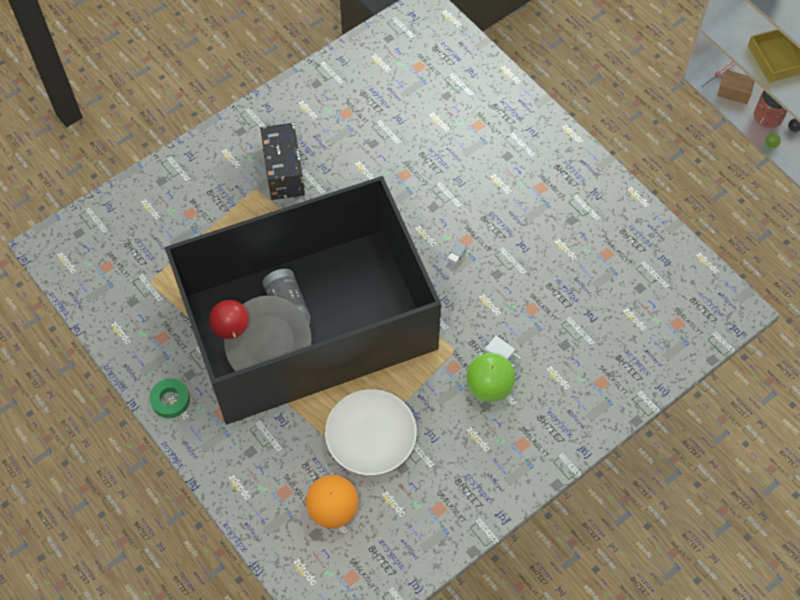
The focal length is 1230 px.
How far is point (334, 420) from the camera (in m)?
2.023
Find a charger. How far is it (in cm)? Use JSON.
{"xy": [501, 349], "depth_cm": 208.7}
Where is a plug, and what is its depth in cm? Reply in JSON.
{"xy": [457, 252], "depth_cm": 217.8}
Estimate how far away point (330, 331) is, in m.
2.117
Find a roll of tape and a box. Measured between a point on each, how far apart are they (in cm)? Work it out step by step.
Roll of tape: pixel (164, 389), depth ≈ 205.5 cm
Box: pixel (282, 161), depth ≈ 220.1 cm
Offset across the image ≈ 43.6 cm
Depth offset = 220.1 − 205.5 = 14.6 cm
Distance = √(offset across the image² + depth offset²) = √(43.6² + 14.6²) = 46.0 cm
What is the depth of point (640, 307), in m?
2.143
